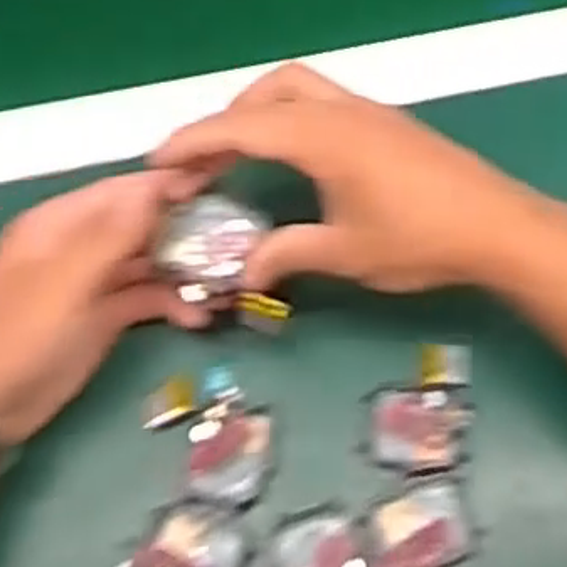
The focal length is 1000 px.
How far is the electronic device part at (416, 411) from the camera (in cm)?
46.3
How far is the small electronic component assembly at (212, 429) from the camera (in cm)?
45.4
